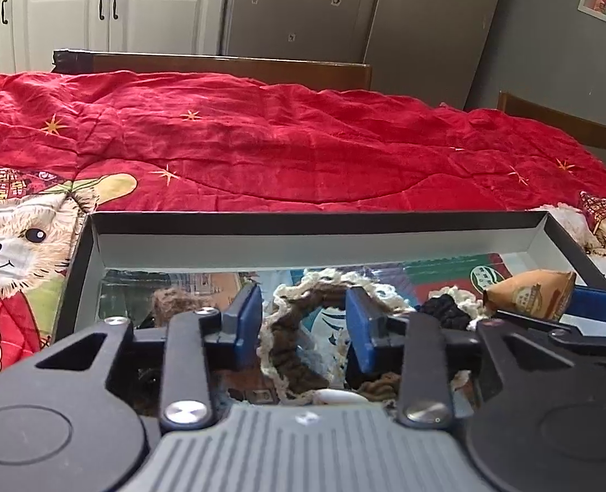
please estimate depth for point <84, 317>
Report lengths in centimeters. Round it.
Point <84, 317> lies at roughly 17 centimeters from the camera.

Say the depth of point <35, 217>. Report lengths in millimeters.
The depth of point <35, 217> is 233 millimeters.

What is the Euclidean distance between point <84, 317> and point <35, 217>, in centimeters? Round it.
The vector from point <84, 317> to point <35, 217> has a length of 11 centimeters.

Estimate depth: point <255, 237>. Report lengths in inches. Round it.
The z-distance from the camera to point <255, 237> is 9 inches.

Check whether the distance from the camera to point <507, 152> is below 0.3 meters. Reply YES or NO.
NO

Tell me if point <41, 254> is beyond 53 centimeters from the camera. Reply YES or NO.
NO

